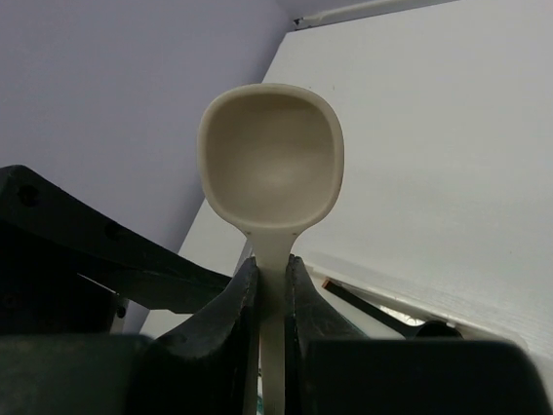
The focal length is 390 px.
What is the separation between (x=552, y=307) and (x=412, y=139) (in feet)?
0.773

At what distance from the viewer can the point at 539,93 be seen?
0.387 m

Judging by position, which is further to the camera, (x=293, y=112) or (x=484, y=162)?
(x=484, y=162)

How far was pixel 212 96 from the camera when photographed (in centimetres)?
69.3

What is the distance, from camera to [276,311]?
5.11 inches

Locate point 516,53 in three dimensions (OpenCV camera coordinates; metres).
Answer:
(0.269, -0.173, 0.423)

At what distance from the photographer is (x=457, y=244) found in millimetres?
373

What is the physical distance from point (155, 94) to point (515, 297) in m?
0.564

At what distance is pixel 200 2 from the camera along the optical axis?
0.649 metres

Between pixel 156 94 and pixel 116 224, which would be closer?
pixel 116 224

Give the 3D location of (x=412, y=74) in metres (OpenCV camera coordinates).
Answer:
(0.179, -0.176, 0.506)

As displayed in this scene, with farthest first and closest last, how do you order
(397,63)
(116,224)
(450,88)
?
(397,63), (450,88), (116,224)

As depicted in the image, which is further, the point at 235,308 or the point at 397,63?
the point at 397,63

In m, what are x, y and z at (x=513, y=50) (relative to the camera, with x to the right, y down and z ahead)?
(0.268, -0.178, 0.428)

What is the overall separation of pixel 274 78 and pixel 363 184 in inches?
12.87

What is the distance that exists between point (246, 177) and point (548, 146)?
0.359 meters

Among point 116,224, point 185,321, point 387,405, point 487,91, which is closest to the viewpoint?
point 387,405

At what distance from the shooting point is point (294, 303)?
96 mm

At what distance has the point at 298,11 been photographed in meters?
0.755

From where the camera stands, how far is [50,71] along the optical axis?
52.6 centimetres

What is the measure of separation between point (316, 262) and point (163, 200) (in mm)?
319

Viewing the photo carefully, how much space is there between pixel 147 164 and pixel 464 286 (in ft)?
1.640

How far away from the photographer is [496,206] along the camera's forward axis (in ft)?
1.199
